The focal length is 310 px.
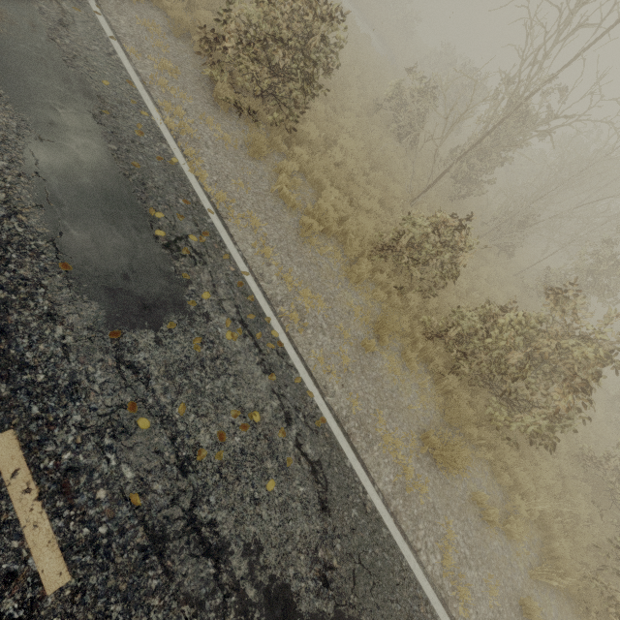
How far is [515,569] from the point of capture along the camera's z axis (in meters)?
6.25

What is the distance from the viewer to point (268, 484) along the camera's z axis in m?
4.15

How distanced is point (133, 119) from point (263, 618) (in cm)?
805

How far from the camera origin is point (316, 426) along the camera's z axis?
199 inches

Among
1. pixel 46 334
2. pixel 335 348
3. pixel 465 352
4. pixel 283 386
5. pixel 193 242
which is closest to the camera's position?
pixel 46 334

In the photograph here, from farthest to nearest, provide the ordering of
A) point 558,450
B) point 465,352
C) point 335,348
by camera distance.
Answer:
point 558,450 → point 465,352 → point 335,348

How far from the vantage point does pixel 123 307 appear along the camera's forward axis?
418 centimetres

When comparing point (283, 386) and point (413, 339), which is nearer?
point (283, 386)

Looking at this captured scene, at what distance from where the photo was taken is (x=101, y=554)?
2.99m

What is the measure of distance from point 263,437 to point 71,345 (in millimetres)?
2678

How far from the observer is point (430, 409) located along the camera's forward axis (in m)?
7.11

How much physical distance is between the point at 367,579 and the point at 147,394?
394 cm

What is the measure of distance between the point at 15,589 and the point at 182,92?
349 inches

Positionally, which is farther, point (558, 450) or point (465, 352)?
point (558, 450)

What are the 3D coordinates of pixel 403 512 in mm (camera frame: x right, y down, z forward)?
(1622, 3522, 5379)

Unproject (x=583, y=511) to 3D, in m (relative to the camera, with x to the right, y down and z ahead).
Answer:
(6.99, 5.16, 7.91)

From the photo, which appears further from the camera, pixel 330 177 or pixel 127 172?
pixel 330 177

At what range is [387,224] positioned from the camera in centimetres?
995

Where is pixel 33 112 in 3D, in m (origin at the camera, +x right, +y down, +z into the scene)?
(-4.27, -3.05, 4.79)

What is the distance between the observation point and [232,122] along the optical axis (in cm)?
808

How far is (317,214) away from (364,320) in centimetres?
287
